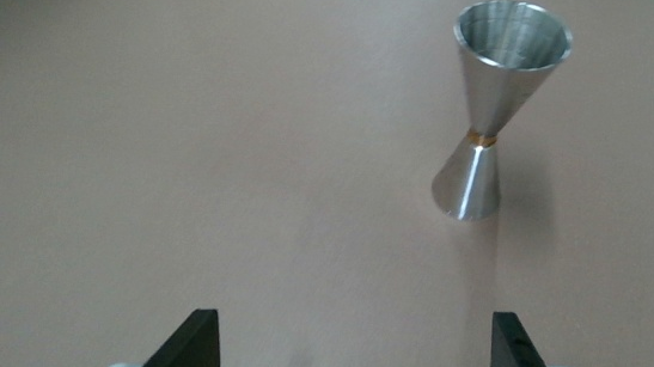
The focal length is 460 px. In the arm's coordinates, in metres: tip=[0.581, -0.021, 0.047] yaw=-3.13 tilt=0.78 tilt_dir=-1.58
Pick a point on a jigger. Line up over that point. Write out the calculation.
Jigger: at (514, 43)
Where the gripper would land: (363, 366)
Error right in the picture: about 0.071 m
Error up in the picture: about 0.116 m
Picture right, in the arm's axes = (cos(yaw), sin(yaw)) = (cos(-3.13), sin(-3.13)) = (-1.000, -0.012)
Picture up, in the arm's axes = (-sin(yaw), cos(yaw)) = (0.012, -1.000)
Move = error right * picture right + error up * picture up = 0.071 * (-1.000, -0.012) + 0.116 * (0.012, -1.000) = (-0.070, -0.117) m
Target = tip + move = (0.581, -0.021) + (-0.070, -0.117) = (0.511, -0.138) m
Length of the move = sqrt((-0.070)^2 + (-0.117)^2) = 0.136 m
Lined up before moving (within 0.02 m)? 0.136 >= 0.02, so no
